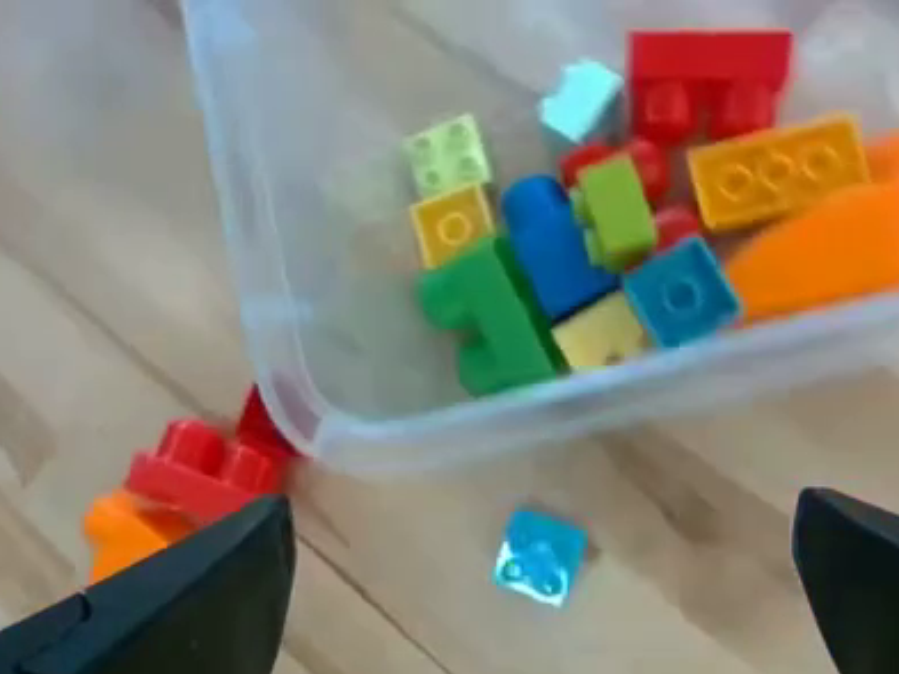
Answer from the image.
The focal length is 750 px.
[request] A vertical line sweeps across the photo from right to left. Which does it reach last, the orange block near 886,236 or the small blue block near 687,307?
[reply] The small blue block.
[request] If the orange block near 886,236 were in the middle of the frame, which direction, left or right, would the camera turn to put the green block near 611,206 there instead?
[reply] Left.
